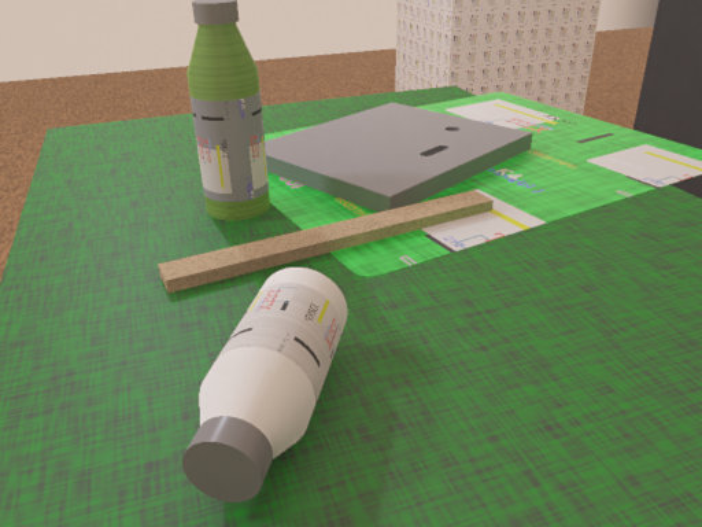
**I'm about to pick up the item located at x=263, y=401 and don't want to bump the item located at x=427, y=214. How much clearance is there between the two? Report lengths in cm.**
7.3 centimetres.

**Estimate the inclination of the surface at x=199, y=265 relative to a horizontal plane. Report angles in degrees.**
2 degrees.

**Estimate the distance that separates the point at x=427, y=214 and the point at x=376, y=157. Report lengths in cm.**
11.1 centimetres.

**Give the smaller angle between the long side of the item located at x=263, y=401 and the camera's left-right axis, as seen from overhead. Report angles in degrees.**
79 degrees.

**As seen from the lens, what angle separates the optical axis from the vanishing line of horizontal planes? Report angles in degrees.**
29 degrees.

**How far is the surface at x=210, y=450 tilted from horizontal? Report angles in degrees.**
90 degrees.

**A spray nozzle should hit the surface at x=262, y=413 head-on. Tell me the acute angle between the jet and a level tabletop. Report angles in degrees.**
45 degrees.

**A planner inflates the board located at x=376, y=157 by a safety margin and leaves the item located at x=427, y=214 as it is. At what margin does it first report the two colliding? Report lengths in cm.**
0.7 centimetres.

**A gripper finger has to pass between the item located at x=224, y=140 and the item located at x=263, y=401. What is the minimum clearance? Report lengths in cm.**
15.6 centimetres.

